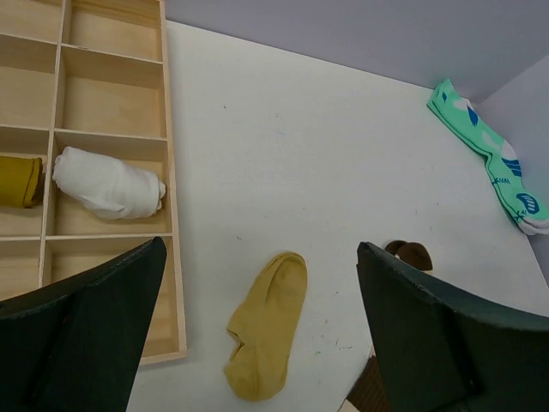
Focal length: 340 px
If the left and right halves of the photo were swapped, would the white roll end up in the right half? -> Yes.
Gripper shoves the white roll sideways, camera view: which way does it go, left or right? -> Left.
